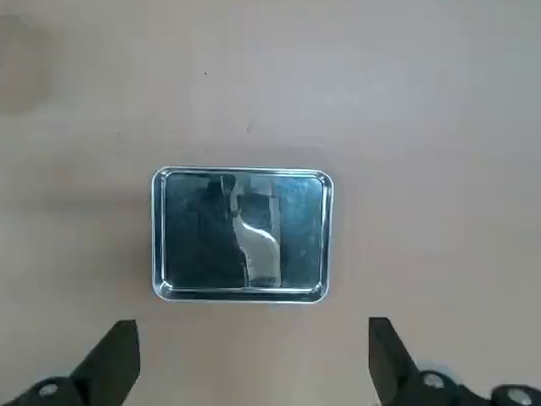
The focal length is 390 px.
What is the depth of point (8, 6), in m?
0.543
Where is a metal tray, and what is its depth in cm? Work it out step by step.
Location: (240, 235)
Endpoints: (153, 232), (328, 236)
Size in pixels = sqrt((328 - 153)^2 + (236 - 232)^2) = 175 px
Actual size ≈ 26.3 cm
Depth = focal length * actual size / size in pixels = 390 * 26.3 / 175 = 58.6 cm
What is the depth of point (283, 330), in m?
0.614
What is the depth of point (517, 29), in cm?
56.4
